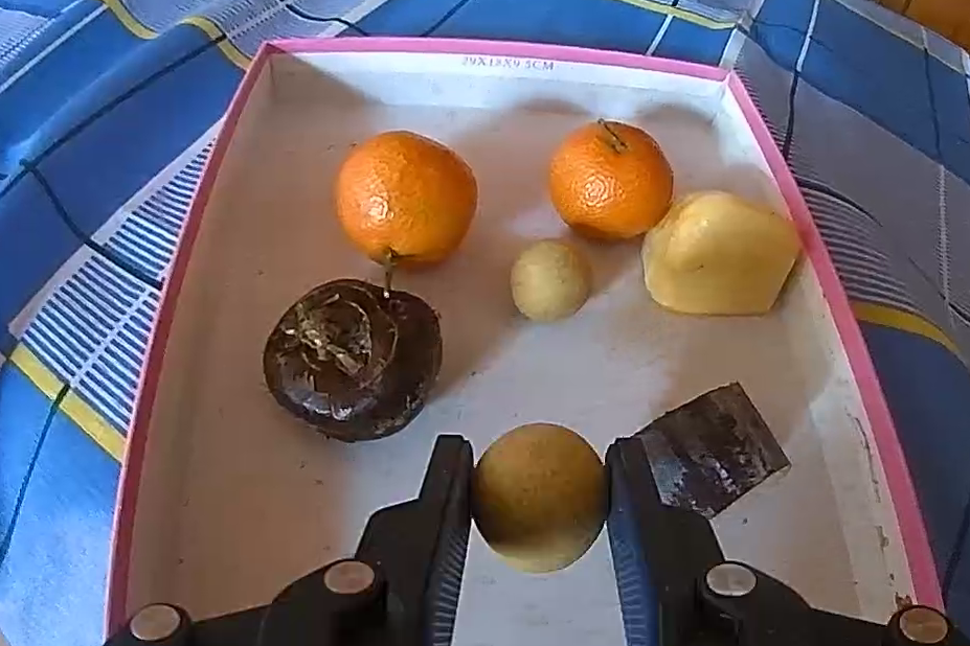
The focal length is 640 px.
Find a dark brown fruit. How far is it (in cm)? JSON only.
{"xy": [351, 358], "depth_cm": 14.9}
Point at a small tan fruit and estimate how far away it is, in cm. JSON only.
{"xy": [537, 484], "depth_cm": 10.7}
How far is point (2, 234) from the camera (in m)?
0.162
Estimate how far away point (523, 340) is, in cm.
18.8
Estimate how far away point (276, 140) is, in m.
0.220
